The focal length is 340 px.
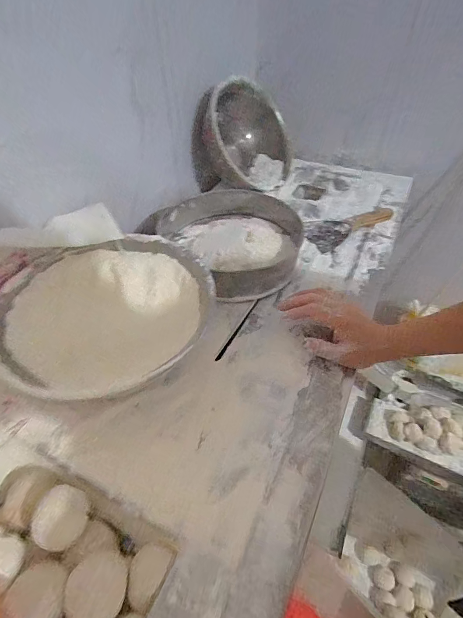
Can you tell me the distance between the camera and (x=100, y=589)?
1.036 ft

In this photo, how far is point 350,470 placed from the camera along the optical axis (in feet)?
3.334

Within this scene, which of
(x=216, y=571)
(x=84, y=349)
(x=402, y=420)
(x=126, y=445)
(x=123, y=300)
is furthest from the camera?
(x=402, y=420)

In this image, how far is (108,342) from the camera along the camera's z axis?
45.9cm

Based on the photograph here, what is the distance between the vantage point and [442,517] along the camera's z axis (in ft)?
3.543

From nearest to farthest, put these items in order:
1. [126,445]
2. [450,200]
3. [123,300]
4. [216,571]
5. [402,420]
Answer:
[216,571] < [126,445] < [123,300] < [450,200] < [402,420]

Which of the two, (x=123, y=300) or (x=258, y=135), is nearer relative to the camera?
(x=123, y=300)

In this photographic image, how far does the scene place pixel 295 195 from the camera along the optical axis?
0.813 meters

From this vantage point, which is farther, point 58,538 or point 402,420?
point 402,420

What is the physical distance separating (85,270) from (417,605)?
1229 millimetres

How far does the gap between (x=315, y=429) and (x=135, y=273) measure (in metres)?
0.335

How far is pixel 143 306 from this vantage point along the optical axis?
0.493 m

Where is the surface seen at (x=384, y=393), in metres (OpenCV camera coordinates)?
(0.482, 0.266, 1.054)

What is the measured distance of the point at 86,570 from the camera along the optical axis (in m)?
0.326

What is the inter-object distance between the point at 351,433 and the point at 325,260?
688 millimetres

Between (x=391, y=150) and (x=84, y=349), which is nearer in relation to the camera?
(x=84, y=349)

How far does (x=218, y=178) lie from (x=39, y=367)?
56.7cm

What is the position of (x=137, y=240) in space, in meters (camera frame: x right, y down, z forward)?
(-0.147, -0.106, 0.521)

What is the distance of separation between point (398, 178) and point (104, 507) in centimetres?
91.1

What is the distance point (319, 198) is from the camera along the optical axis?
79.6cm

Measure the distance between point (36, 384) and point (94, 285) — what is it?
159mm

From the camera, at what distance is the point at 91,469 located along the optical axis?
0.371 m

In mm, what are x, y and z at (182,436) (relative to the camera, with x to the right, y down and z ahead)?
(-58, 150, 395)
